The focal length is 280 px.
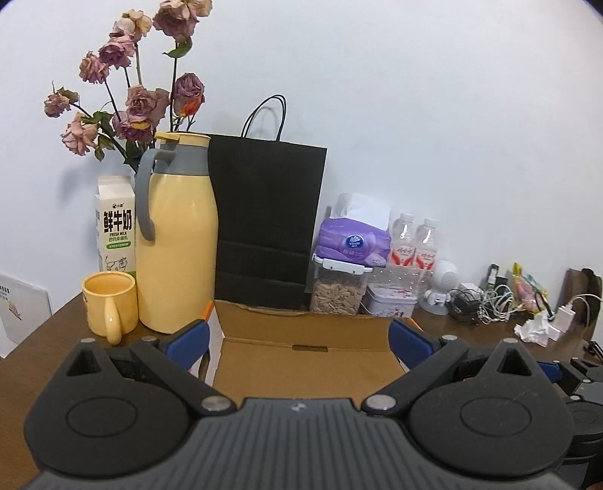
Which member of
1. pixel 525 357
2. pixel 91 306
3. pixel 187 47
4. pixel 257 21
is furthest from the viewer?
pixel 257 21

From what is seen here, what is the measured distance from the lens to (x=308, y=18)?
49.8cm

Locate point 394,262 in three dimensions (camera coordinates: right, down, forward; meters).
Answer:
(0.221, 0.025, 0.631)

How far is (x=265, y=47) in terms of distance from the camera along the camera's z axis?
0.519 metres

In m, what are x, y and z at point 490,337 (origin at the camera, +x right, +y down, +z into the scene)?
(0.463, 0.208, 0.547)

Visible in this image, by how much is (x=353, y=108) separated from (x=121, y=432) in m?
0.663

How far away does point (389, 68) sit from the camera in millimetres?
543

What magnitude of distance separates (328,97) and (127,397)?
647 millimetres

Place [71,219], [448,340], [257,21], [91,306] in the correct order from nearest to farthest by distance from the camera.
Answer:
1. [448,340]
2. [91,306]
3. [257,21]
4. [71,219]

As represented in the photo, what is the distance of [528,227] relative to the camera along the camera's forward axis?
67.5 cm

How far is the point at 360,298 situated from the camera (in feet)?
1.810

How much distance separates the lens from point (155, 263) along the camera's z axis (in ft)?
1.245

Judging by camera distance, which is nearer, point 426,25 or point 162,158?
point 162,158

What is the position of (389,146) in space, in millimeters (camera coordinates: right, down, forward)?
(209, -246, 601)

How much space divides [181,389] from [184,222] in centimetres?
35.1

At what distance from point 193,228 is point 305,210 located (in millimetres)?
214

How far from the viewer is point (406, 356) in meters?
0.117

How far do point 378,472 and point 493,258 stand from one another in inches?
34.14

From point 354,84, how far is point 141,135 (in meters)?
0.465

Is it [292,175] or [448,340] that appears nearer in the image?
[448,340]

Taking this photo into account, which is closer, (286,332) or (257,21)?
(286,332)

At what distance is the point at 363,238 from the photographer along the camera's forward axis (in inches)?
20.13

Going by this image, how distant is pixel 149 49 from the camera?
491 millimetres
